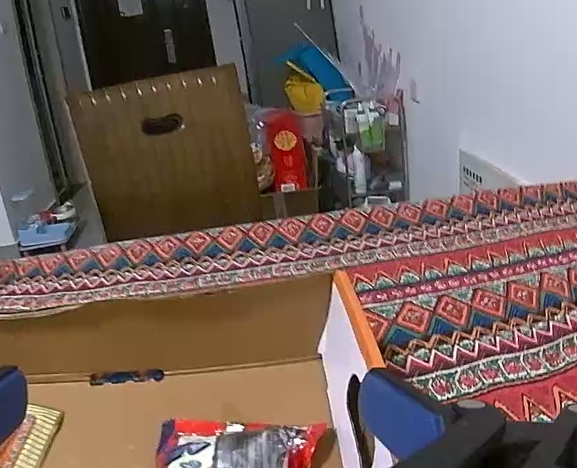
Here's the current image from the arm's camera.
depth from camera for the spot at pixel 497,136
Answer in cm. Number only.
124.3
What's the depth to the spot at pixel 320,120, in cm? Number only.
215.2
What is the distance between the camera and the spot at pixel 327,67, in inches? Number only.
98.9
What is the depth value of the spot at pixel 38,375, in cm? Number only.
35.2
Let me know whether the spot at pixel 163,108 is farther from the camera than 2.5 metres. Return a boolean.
false
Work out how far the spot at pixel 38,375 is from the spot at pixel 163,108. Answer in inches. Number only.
33.0
